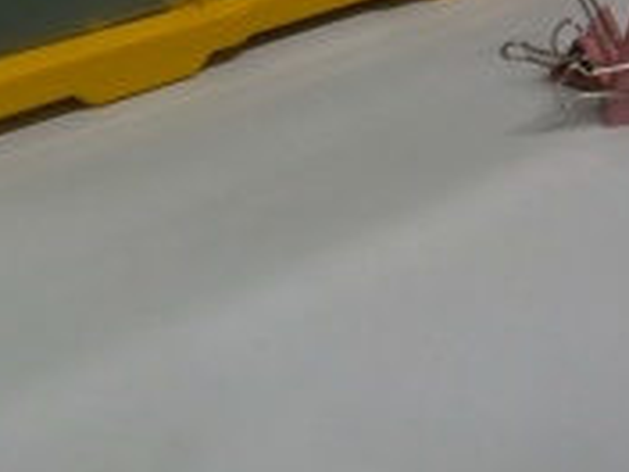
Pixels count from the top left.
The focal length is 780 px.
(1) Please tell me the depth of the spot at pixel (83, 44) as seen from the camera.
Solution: The spot at pixel (83, 44) sits about 304mm away.
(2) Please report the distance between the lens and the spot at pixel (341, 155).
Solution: Roughly 301mm.
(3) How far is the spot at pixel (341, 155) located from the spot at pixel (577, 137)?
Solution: It comes to 96mm.
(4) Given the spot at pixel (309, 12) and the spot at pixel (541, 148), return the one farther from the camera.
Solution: The spot at pixel (309, 12) is the farther one.
